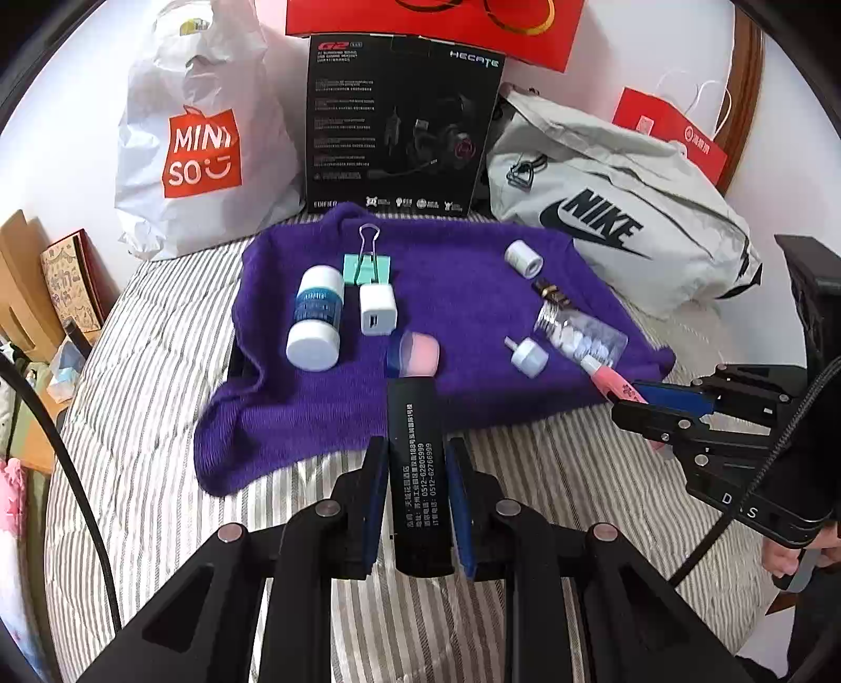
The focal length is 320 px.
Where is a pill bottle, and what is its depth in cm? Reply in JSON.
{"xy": [314, 335], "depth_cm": 19.4}
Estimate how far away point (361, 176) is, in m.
0.333
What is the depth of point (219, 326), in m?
0.239
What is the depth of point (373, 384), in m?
0.218
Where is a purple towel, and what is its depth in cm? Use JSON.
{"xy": [457, 290], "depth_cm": 29.0}
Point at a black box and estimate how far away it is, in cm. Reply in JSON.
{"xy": [398, 110], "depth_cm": 27.0}
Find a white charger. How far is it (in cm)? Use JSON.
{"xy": [378, 307], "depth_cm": 22.7}
